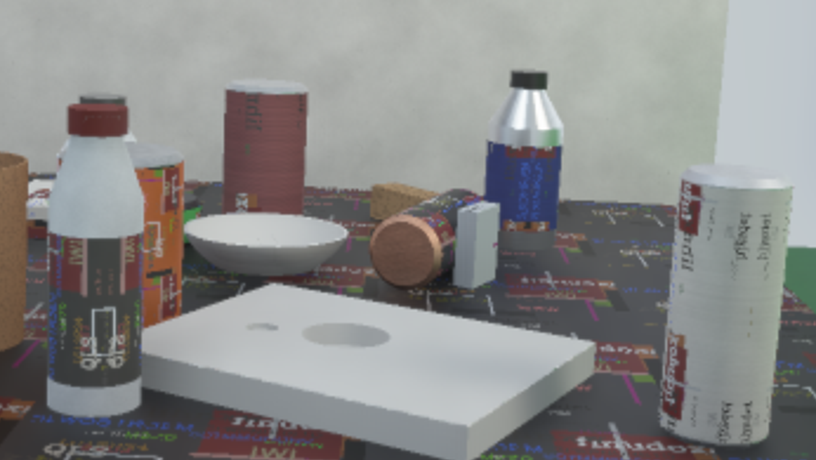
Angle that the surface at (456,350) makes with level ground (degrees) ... 0
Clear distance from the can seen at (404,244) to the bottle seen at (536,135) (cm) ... 4.3
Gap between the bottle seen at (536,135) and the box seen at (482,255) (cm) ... 10.5
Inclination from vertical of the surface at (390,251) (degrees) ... 0
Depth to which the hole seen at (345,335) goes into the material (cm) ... 1.3
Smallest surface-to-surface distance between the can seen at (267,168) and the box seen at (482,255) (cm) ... 17.0
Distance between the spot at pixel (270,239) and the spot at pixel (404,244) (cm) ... 15.1
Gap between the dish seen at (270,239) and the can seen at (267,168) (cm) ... 1.5
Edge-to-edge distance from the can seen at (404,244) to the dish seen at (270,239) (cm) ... 2.9
